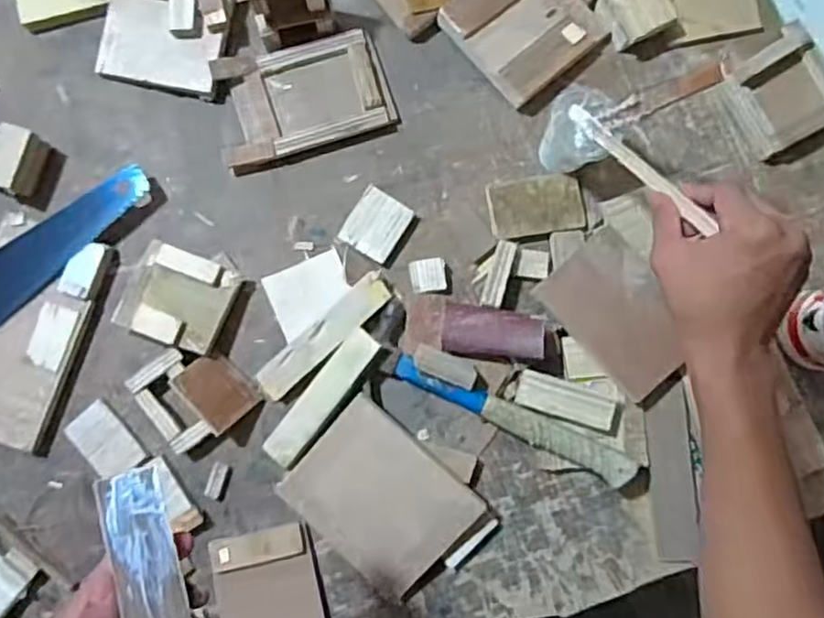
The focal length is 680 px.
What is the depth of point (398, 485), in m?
0.644
